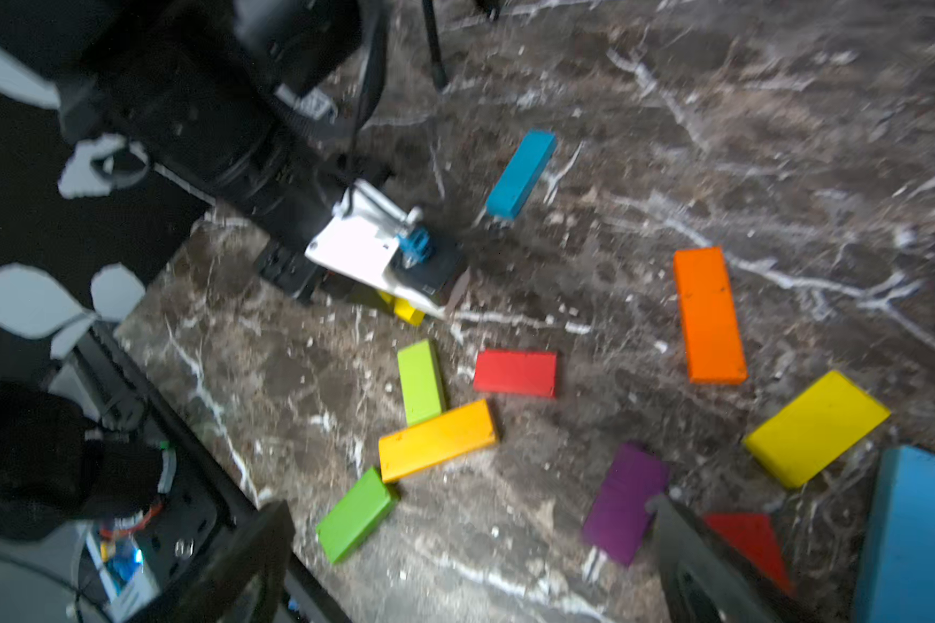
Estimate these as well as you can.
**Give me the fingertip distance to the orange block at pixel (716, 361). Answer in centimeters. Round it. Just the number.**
20

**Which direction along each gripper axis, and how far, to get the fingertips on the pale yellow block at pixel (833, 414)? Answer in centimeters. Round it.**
right by 20, then down by 5, then forward by 9

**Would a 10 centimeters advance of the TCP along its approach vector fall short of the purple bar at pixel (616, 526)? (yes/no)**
no

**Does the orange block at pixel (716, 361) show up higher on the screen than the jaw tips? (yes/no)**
yes

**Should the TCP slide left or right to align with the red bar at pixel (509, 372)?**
right

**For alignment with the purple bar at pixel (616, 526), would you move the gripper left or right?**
right

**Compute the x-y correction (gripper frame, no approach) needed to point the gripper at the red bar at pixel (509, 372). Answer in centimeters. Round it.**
right by 3, then down by 7

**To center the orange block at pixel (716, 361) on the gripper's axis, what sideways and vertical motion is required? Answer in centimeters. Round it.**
right by 15, then down by 4

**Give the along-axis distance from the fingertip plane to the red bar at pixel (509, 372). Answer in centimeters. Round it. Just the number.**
16

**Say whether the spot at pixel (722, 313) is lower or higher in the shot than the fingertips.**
higher

